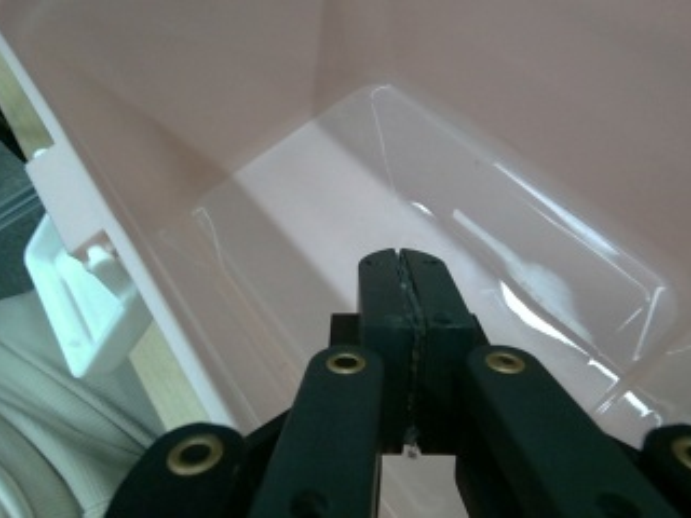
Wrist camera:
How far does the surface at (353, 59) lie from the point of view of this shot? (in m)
It's roughly 0.265 m from the lens.

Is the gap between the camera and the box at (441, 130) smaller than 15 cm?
No.

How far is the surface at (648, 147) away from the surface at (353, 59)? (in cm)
About 16.1 cm.

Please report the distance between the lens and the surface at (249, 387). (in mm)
Around 207 mm.

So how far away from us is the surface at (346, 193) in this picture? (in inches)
Depth: 9.8 in.

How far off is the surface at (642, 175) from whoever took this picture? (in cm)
The surface at (642, 175) sits about 17.8 cm away.

